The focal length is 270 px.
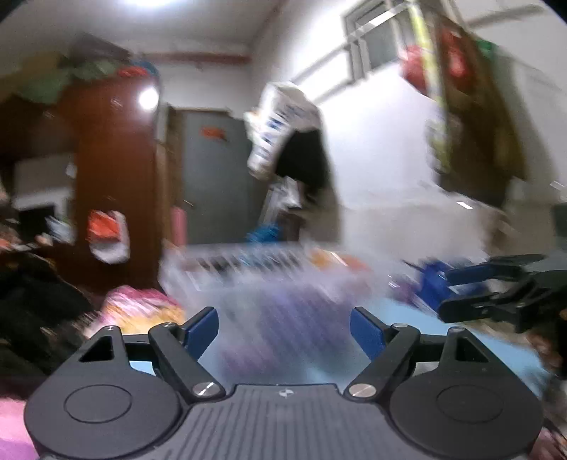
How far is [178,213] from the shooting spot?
2609 millimetres

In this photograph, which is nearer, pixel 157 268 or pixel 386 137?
pixel 386 137

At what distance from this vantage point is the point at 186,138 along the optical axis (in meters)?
2.47

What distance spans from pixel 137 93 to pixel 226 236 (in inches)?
71.41

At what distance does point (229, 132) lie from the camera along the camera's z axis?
2.68 meters

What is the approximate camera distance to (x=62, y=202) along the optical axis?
7.046 ft

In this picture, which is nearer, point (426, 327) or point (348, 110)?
point (426, 327)

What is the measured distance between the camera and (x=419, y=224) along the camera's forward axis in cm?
98.3

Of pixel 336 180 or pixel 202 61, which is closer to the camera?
pixel 336 180

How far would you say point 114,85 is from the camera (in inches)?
70.34

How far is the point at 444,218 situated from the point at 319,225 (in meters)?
0.90

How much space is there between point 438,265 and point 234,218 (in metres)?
2.32

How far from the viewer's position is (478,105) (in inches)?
19.50

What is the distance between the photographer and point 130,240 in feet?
6.97

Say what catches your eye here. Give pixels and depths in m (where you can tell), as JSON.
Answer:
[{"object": "tall brown wardrobe", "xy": [113, 170], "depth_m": 1.971}, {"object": "clear plastic bin", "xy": [276, 301]}, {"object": "grey door", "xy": [213, 177], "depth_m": 2.670}]

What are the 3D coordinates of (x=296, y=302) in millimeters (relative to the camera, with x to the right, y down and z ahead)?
(12, 49, 257)

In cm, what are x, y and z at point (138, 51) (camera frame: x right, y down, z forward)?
(-174.5, -241.6, 211.8)

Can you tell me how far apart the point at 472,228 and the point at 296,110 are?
3.970 ft
